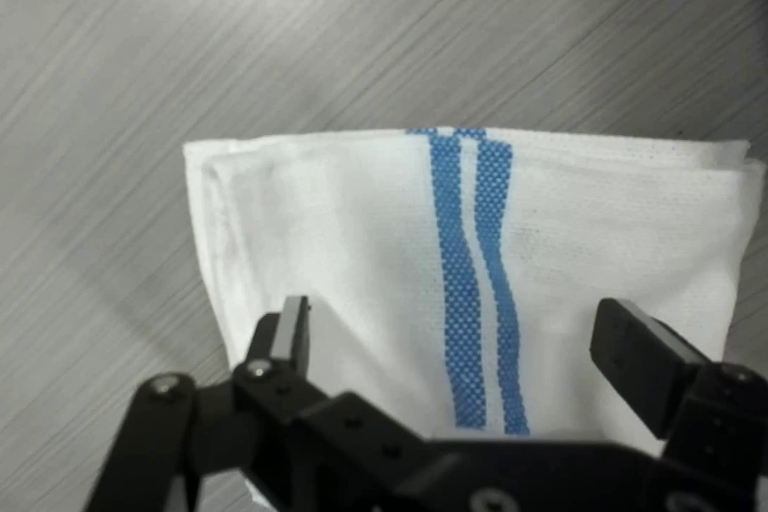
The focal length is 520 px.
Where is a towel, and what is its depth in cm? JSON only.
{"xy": [456, 237], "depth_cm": 16.5}
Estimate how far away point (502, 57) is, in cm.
15.8
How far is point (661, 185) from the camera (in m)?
0.154
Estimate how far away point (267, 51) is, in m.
0.165
